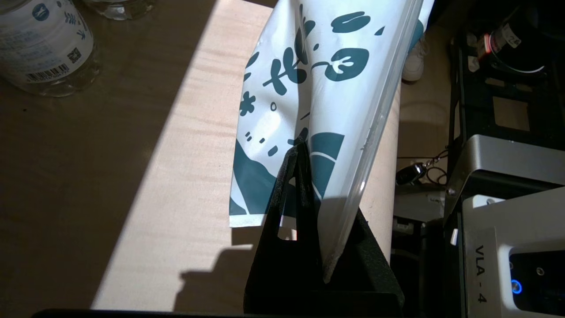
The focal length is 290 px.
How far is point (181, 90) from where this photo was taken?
24.8cm

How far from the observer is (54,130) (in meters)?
0.220

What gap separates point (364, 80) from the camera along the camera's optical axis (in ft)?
0.277

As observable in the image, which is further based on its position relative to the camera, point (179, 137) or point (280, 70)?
point (179, 137)

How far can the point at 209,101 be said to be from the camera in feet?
0.813

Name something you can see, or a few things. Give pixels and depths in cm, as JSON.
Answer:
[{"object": "grey-white housing", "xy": [507, 247], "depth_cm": 29.9}]

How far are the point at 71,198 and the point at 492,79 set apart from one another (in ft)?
1.806

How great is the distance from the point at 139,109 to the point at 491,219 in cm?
38.4

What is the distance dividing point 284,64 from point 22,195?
0.209 meters

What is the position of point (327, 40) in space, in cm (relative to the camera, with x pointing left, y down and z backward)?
(-1.6, -4.3, -10.0)

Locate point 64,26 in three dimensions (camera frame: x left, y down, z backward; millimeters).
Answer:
(146, -91, -189)

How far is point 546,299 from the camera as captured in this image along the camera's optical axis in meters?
0.342

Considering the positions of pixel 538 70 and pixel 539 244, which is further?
pixel 538 70

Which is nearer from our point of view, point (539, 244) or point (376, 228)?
point (376, 228)

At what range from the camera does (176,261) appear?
0.659ft

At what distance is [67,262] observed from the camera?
0.191 metres

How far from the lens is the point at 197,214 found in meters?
0.214

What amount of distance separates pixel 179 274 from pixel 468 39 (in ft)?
1.757
